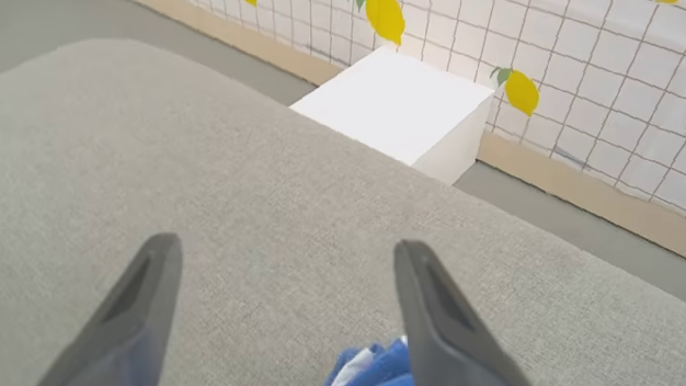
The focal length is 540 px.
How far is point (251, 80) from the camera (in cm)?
116.5
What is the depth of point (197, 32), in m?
1.33
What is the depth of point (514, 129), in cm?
85.6
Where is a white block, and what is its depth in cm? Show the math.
Pixel: (396, 103)
Endpoints: (340, 74), (479, 141)
Span in pixels = √((479 − 340)² + (141 − 74)²) = 154 px
Physical span ≈ 24.8 cm
Depth = focal length × physical span / span in pixels = 540 × 24.8 / 154 = 87.0 cm
